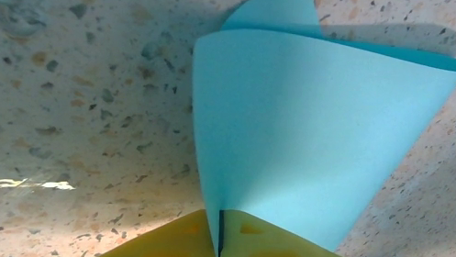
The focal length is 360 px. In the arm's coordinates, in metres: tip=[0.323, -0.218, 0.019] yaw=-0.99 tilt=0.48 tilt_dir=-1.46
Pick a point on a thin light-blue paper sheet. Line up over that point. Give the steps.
Thin light-blue paper sheet: at (307, 143)
Going straight down, the gripper lands at: (207, 205)
Gap right in the image ≈ 0.029 m
Gap up in the image ≈ 0.015 m
Image right, in the arm's axes = (cos(yaw), sin(yaw)) = (cos(-0.99), sin(-0.99)) = (0.549, -0.836)
Image up, in the arm's axes = (-sin(yaw), cos(yaw)) = (0.836, 0.549)
Move = gap right × image right + gap up × image up = 0.029 × (0.549, -0.836) + 0.015 × (0.836, 0.549) = (0.028, -0.016) m
Target = tip + move = (0.323, -0.218) + (0.028, -0.016) = (0.351, -0.234) m
Length of the move = √(0.028² + (-0.016)²) = 0.032 m
Lined up already (within 0.02 m)? 0.032 ≥ 0.02, so no
